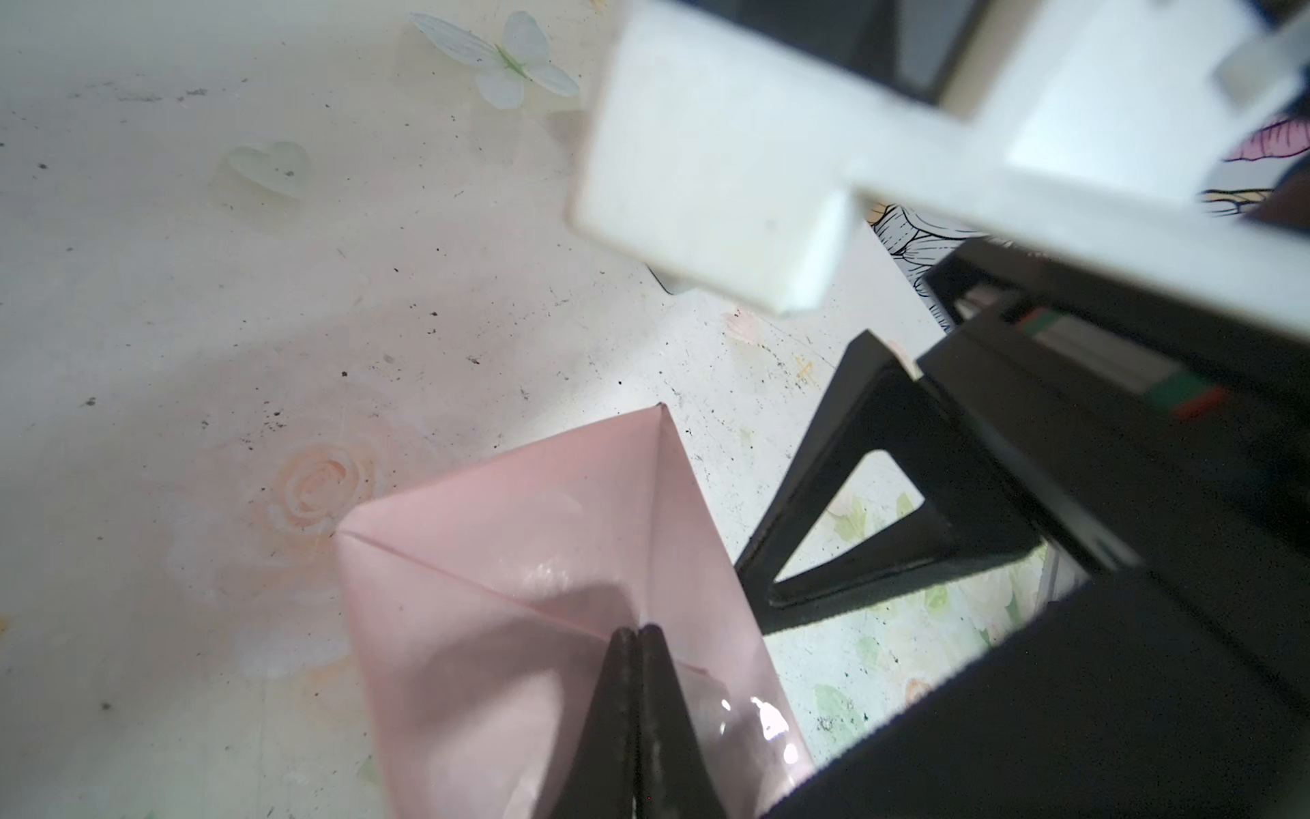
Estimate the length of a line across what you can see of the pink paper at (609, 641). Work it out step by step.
Physical size ≈ 7.8 cm
Edge pixels: (375, 722), (743, 595)
Size in the image = sqrt((743 - 375)^2 + (722 - 595)^2) = 389 px
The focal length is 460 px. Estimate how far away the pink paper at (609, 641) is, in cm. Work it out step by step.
Depth = focal length * physical size / size in the image = 460 * 7.8 / 389 = 9.2 cm
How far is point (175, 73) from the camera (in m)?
0.23
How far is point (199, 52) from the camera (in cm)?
23.7
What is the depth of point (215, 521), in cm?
17.4
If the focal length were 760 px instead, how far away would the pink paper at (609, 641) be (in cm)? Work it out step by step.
Depth = focal length * physical size / size in the image = 760 * 7.8 / 389 = 15.2 cm
